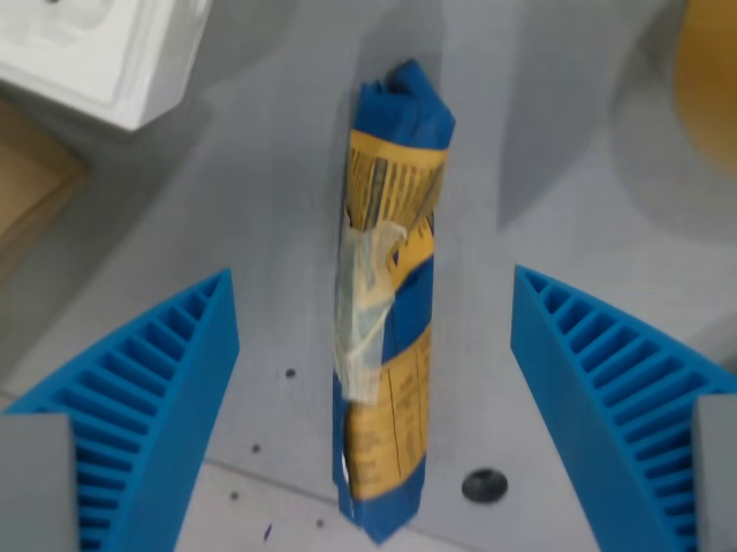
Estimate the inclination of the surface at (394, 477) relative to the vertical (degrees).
54
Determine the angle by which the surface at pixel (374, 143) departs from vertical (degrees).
36
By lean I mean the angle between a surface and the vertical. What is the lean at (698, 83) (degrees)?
0
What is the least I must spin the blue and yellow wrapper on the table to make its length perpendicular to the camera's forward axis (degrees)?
89
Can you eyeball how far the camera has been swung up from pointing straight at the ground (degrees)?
24
